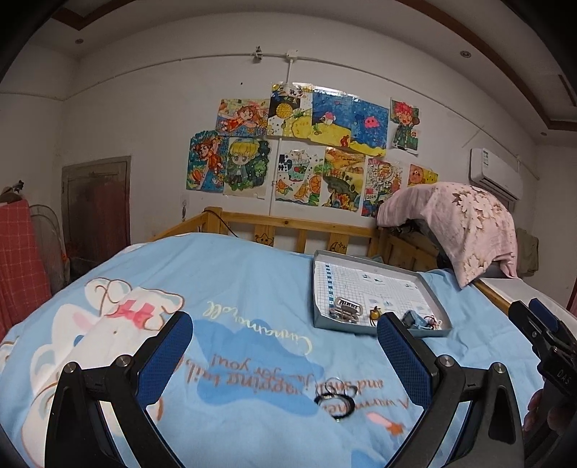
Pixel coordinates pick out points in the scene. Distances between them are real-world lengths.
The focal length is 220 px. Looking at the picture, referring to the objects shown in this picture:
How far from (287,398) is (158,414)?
0.15m

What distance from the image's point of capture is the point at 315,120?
3.768 feet

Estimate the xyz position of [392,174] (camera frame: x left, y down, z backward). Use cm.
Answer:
(-69.1, -49.9, -125.3)

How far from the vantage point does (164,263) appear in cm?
41.1

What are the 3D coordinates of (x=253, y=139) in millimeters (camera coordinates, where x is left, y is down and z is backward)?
(187, -655, -1179)

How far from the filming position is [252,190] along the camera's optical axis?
1274 millimetres

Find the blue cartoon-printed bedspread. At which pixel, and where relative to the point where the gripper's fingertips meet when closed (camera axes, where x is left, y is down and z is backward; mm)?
(252, 288), offset (62, 35, -285)

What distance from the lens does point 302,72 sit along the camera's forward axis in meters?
1.04

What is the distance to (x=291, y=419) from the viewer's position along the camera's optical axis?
20.2 cm

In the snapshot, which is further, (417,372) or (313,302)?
(313,302)

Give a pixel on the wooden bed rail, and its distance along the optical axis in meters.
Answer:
[288,225], 1.288 meters

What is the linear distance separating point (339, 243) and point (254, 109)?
3.194ft

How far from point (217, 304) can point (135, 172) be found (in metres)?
1.40

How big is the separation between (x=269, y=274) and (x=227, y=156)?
1005 mm

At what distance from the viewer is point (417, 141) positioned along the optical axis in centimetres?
117.9

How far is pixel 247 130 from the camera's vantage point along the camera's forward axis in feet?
3.81

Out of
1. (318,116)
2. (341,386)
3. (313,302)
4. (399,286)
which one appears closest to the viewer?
(341,386)

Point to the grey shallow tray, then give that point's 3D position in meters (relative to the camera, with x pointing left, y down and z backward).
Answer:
(384, 292), at (-0.261, 0.108, -0.535)

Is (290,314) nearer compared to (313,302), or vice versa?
(290,314)

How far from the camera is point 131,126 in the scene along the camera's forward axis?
3.568ft
